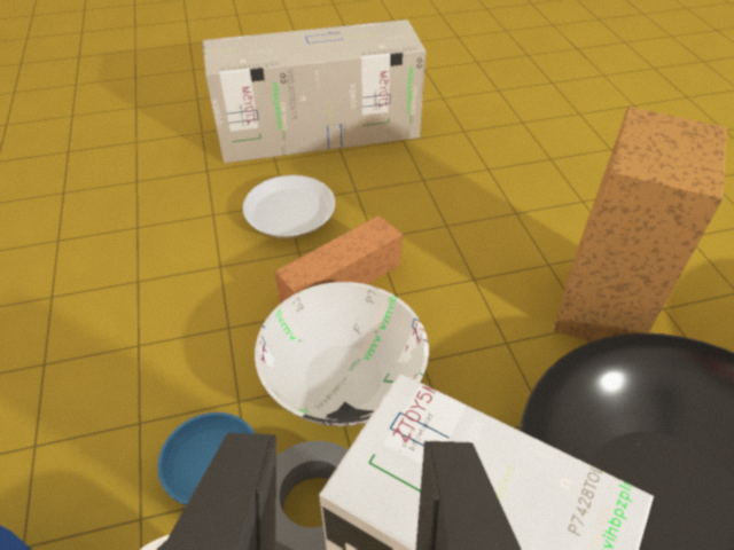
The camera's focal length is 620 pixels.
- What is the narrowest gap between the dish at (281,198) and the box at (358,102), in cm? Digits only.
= 4
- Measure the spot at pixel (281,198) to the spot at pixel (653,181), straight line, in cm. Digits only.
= 26
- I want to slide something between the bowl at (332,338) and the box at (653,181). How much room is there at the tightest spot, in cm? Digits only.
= 9
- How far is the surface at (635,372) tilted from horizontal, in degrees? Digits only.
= 42
